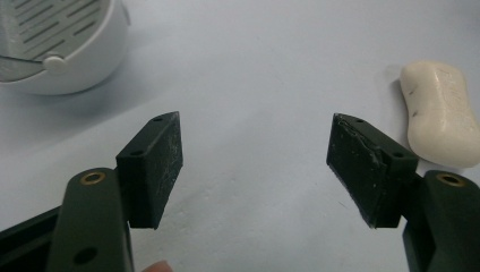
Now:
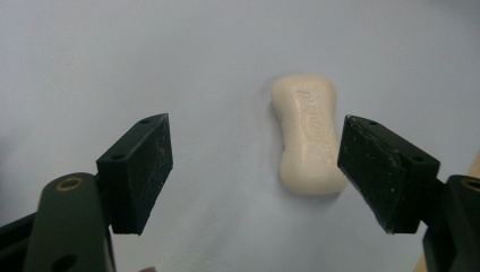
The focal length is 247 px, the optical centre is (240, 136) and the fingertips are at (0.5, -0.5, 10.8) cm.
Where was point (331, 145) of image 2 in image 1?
[471, 117]
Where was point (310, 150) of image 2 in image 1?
[452, 117]
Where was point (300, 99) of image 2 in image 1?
[440, 75]
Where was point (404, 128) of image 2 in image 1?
out of view
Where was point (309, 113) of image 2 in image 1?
[449, 88]
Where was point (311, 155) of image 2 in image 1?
[454, 122]
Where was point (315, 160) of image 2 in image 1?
[458, 126]
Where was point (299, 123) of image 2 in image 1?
[439, 94]
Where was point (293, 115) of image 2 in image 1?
[433, 86]
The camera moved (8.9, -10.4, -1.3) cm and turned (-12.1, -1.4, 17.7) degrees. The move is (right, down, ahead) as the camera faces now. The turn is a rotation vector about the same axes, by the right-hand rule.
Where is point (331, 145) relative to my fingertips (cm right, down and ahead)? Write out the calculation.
Match in image 1: (471, 117)
Lens distortion: small
Corrected for the turn = (471, 117) rotated by (12.1, 1.4, -17.7) degrees = (473, -16)
Parallax in y = -16 - 145 = -161 px
Pixels from centre = -16 - 136 = -152 px
Depth = (focal length * move down - pixels from centre * move ahead) / parallax = (247 * (-10.4) - (-152) * (-1.3)) / (-161) = (-2568.8 - 197.6) / (-161) = -2766.4 / (-161) = 17.2 cm
Right of the camera = (x - centre x) * depth / focal length = (331 - 240) * 17.2 / 247 = 6.3 cm
Down from the camera = (y - centre y) * depth / focal length = (145 - 136) * 17.2 / 247 = 0.6 cm
From the fingertips = (right, down, depth) - fingertips = (6.3, 0.6, 17.2) - (0.5, -0.5, 10.8) = (5.8, 1.1, 6.4) cm
Would the fingertips close on that exact spot? no
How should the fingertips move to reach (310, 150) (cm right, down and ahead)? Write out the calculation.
Match in image 1: (452, 117)
Lens distortion: small
Corrected for the turn = (452, 117) rotated by (12.1, 1.4, -17.7) degrees = (452, -10)
Parallax in y = -10 - 150 = -160 px
Pixels from centre = -10 - 136 = -146 px
Depth = (focal length * move down - pixels from centre * move ahead) / parallax = (247 * (-10.4) - (-146) * (-1.3)) / (-160) = (-2568.8 - 189.8) / (-160) = -2758.6 / (-160) = 17.2 cm
Right of the camera = (x - centre x) * depth / focal length = (310 - 240) * 17.2 / 247 = 4.9 cm
Down from the camera = (y - centre y) * depth / focal length = (150 - 136) * 17.2 / 247 = 1.0 cm
From the fingertips = (right, down, depth) - fingertips = (4.9, 1.0, 17.2) - (0.5, -0.5, 10.8) = (4.4, 1.5, 6.4) cm
Would the fingertips close on that exact spot? no
